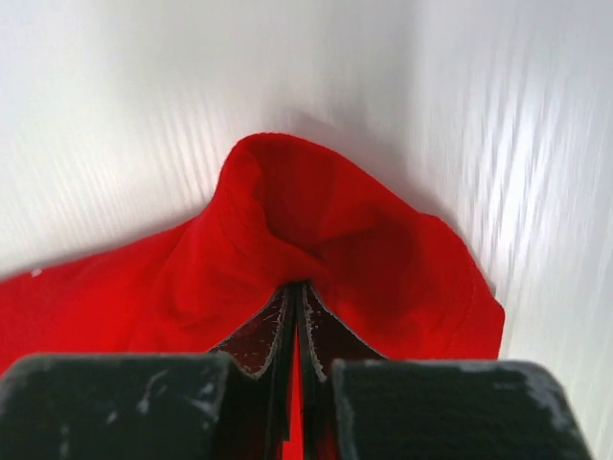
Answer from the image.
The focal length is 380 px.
Is it more than 30 cm from the camera to the spot at pixel 253,107? Answer: Nope
Can you tell how far the spot at pixel 459,277 is from the camera (centimetres)? Answer: It's about 12.9 cm away.
Which is closer to where the photo was taken from, the spot at pixel 47,210 or the spot at pixel 482,247? Answer: The spot at pixel 482,247 is closer to the camera.
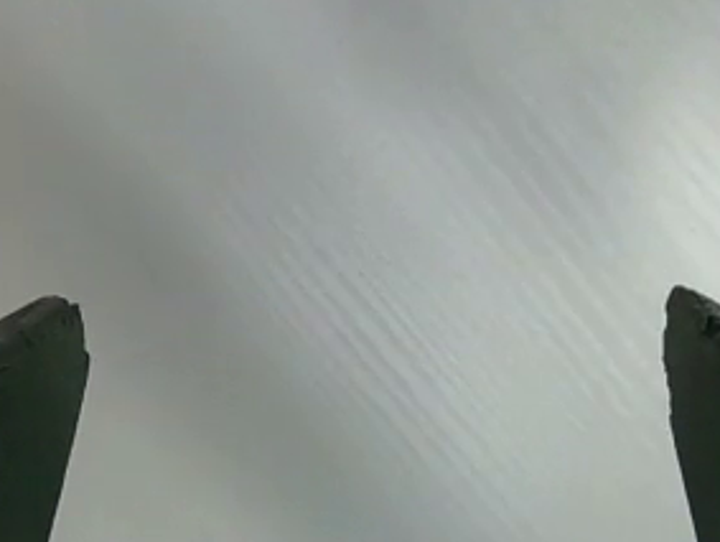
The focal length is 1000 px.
Is it more than 39 cm from the camera to the spot at pixel 214,304? Answer: Nope
Can you tell how far the spot at pixel 118,161 is from the camera (centimetres)? Answer: It's about 25.8 cm away.
Which is closer to where the photo was taken from, the spot at pixel 469,512 or the spot at pixel 515,118? Answer: The spot at pixel 515,118 is closer to the camera.
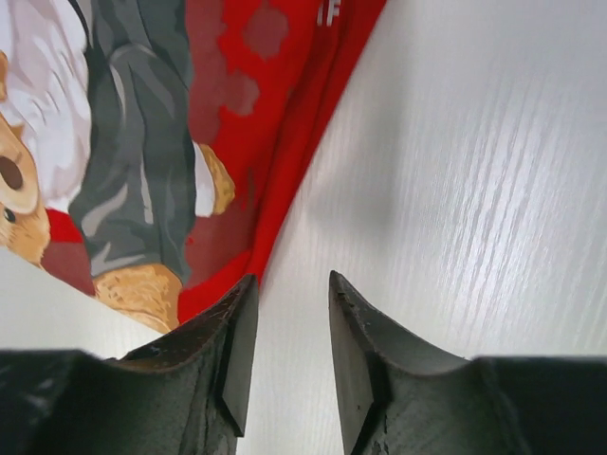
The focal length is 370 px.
Is it more than 10 cm from the camera to the spot at pixel 152,349? Answer: Nope
Can you tell how far the spot at pixel 601,164 is from the camera (centimetres)? Answer: It's about 14.3 cm away.
Which is closer to where the photo was taken from, the spot at pixel 131,333 or the spot at pixel 87,118? Answer: The spot at pixel 87,118 is closer to the camera.
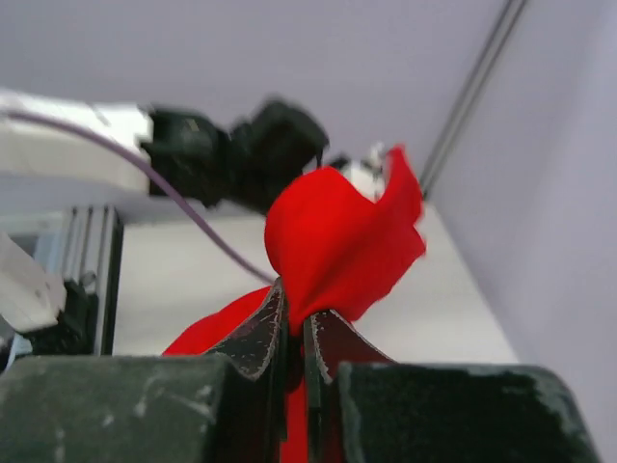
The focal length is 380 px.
Is it more than 28 cm from the camera to the spot at pixel 319,15? Answer: Yep
Can you tell how far the spot at pixel 44,297 is from the camera (centimetres)? Answer: It's about 46.4 cm away.
Which is closer to where the photo was taken from, the spot at pixel 54,308 or the spot at pixel 221,210? Answer: The spot at pixel 54,308 is closer to the camera.
